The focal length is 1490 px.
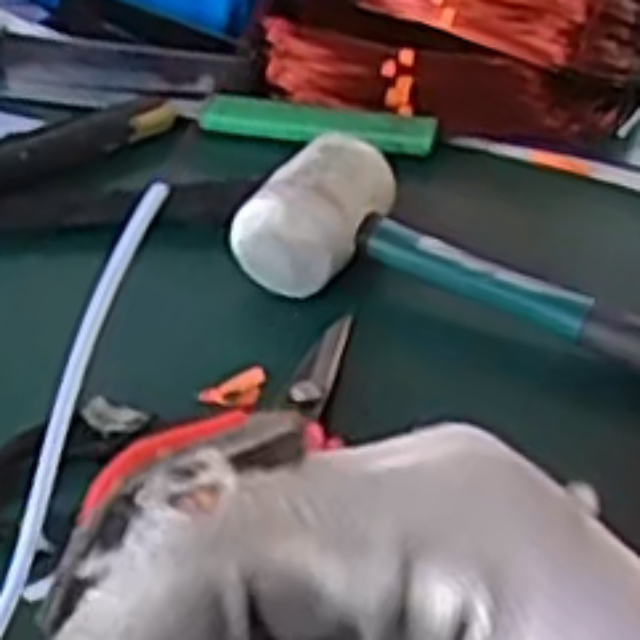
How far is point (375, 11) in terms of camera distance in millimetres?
767

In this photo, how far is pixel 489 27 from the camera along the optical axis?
2.446 feet

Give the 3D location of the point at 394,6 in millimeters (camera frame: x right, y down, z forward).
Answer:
(38, -162, 763)

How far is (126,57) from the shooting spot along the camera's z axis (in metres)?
0.75

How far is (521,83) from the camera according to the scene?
2.433 feet

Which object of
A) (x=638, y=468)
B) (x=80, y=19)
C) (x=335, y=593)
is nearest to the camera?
(x=335, y=593)

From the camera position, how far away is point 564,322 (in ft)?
1.94

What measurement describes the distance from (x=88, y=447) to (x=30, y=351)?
12.4 centimetres

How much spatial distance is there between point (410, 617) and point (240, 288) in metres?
0.43

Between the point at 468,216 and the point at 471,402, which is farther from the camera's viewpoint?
the point at 468,216

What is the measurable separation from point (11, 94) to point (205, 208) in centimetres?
15.6

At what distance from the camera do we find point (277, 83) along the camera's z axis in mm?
745

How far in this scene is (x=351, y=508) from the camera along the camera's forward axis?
0.20 meters

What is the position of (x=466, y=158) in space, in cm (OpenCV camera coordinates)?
(7.0, -7.8, 71.2)

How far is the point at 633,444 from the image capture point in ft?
1.96

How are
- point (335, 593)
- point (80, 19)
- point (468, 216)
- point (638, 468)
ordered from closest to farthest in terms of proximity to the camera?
1. point (335, 593)
2. point (638, 468)
3. point (468, 216)
4. point (80, 19)

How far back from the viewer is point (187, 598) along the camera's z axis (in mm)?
191

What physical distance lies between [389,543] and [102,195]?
1.584ft

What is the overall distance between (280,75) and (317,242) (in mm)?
170

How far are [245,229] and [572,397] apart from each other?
0.486ft

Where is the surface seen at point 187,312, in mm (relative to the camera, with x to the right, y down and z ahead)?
(-55, -4, 625)

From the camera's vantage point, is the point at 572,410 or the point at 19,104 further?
the point at 19,104

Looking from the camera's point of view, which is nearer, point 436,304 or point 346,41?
point 436,304
